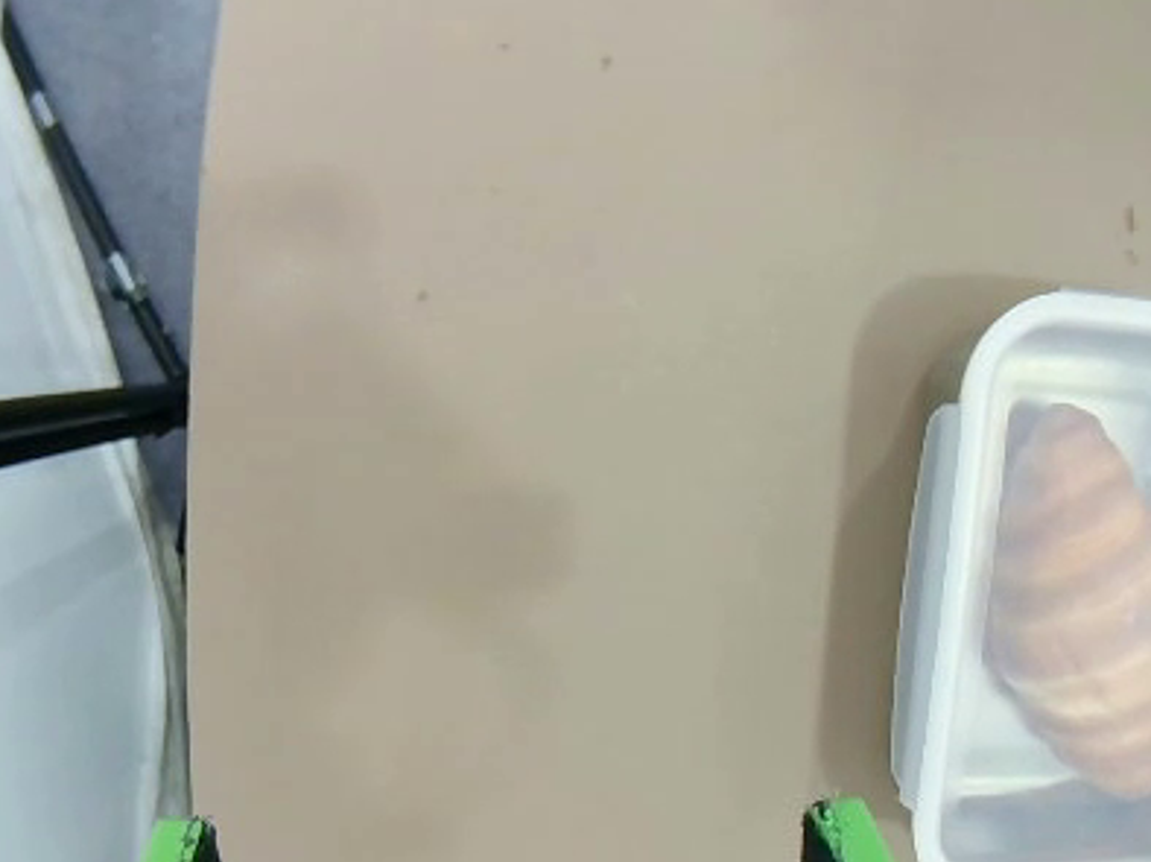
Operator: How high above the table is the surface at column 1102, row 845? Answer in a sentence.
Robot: Measured up from the table, the surface at column 1102, row 845 is at 2.5 cm.
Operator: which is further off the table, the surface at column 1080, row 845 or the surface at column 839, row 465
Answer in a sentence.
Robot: The one that's higher is the surface at column 1080, row 845.
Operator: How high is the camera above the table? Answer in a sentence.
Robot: The lens's height over the table is 34.7 cm.
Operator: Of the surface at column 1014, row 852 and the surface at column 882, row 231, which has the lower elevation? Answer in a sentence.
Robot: The one that's lower is the surface at column 882, row 231.
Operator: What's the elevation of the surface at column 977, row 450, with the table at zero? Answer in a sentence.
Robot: Measured up from the table, the surface at column 977, row 450 is at 3.7 cm.
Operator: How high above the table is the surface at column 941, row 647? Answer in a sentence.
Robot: Relative to the table, the height of the surface at column 941, row 647 is 3.2 cm.
